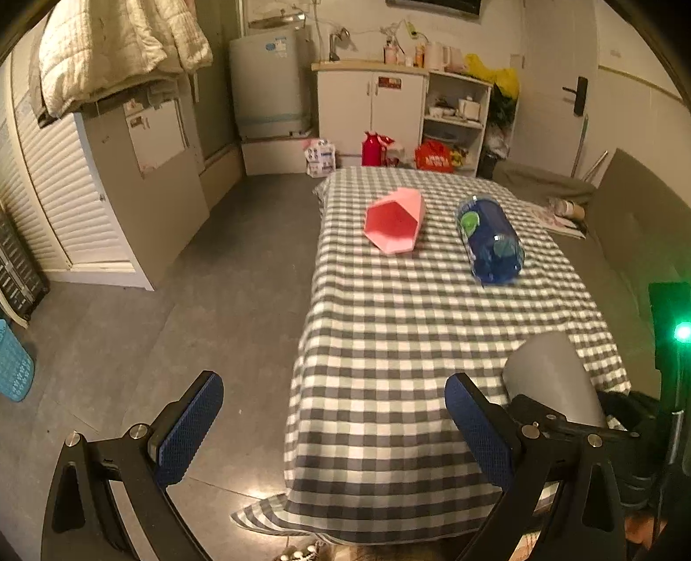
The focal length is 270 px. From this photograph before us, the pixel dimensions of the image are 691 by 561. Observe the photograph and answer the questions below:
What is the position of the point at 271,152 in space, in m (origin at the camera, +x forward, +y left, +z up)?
(1.701, 0.503, 0.903)

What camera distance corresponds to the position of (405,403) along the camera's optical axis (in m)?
0.192

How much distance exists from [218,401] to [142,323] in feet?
3.448

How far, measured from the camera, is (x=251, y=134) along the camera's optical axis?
161.6 centimetres

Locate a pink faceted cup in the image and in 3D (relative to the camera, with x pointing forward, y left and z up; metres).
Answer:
(396, 225), at (0.325, -0.063, 0.068)

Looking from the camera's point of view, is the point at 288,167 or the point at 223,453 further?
the point at 288,167

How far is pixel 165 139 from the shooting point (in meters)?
0.901

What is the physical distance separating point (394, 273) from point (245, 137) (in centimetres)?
184.1

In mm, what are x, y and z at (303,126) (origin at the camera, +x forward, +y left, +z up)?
(1618, 272, 1060)

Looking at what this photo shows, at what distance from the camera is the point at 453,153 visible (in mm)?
1757

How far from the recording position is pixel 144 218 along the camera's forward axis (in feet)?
2.833

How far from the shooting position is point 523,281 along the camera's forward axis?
0.294 m

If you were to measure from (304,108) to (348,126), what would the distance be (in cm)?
32.2

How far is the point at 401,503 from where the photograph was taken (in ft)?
0.440

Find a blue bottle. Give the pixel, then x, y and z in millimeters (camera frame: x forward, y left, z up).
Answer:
[490, 240], at (256, -154, 44)

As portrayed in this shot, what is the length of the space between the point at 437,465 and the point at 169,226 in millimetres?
1303

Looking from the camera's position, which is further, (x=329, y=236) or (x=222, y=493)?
(x=222, y=493)

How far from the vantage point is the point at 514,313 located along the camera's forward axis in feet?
0.845

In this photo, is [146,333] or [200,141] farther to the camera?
[200,141]
